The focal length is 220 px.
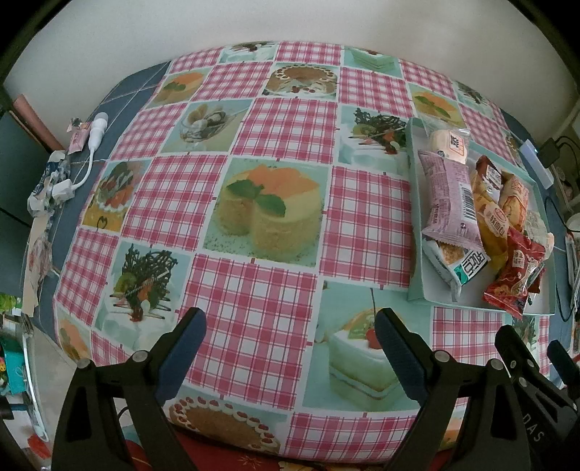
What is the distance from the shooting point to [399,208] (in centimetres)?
21.4

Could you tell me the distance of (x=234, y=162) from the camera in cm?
24.2

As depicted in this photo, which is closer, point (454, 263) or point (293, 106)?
point (454, 263)

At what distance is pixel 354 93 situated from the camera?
0.274m

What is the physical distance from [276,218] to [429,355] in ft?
0.587

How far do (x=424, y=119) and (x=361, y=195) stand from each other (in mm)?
151

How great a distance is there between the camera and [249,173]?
0.774 feet

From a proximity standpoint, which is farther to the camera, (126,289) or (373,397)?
(126,289)

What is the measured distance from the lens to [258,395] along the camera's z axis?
6.33 inches

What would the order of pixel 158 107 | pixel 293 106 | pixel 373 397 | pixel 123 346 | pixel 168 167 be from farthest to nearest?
pixel 158 107 → pixel 293 106 → pixel 168 167 → pixel 123 346 → pixel 373 397

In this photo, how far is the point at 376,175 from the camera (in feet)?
0.747

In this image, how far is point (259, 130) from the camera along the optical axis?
25.7 centimetres

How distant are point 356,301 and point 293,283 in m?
0.059

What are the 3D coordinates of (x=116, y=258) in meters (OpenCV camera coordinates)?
(-0.212, 0.012, 0.215)

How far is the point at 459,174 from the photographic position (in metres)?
0.161

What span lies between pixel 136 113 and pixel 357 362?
21.11 inches

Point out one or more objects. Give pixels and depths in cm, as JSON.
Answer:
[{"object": "tray", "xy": [413, 290], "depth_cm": 17.5}]

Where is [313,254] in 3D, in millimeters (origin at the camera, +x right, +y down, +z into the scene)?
(23, 5, 205)
